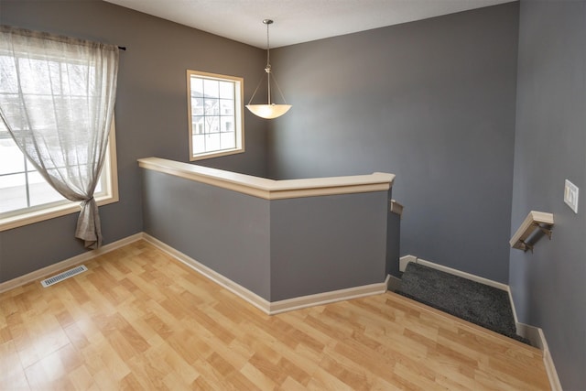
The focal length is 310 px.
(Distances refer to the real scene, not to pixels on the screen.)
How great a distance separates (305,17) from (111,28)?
2110 mm

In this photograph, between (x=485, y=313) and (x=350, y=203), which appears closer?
(x=350, y=203)

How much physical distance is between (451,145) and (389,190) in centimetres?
182

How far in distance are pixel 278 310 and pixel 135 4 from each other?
3.33 meters

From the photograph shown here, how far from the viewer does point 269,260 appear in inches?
90.1

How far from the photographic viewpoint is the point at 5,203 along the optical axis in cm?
269

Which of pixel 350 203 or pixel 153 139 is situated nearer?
pixel 350 203

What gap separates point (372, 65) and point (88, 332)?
423 cm

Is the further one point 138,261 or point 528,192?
point 138,261

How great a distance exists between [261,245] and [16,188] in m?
2.26

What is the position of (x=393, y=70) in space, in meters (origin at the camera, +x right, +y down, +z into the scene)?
(1.31, -1.62, 4.09)

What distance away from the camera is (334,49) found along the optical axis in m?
4.59

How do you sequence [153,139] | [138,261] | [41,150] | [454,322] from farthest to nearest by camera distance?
[153,139] → [138,261] → [41,150] → [454,322]

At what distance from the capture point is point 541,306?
82.3 inches

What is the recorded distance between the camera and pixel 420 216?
163 inches

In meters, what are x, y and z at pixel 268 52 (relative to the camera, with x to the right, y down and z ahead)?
(-0.41, -2.41, 5.30)

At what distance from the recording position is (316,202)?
2.30 metres

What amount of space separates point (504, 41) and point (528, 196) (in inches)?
70.2

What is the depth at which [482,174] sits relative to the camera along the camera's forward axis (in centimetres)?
362

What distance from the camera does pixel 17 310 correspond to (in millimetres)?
2363

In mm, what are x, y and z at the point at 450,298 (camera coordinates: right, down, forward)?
(1785, 1176, 3570)

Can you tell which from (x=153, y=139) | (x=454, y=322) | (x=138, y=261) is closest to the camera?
(x=454, y=322)

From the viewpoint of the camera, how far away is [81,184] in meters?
3.03
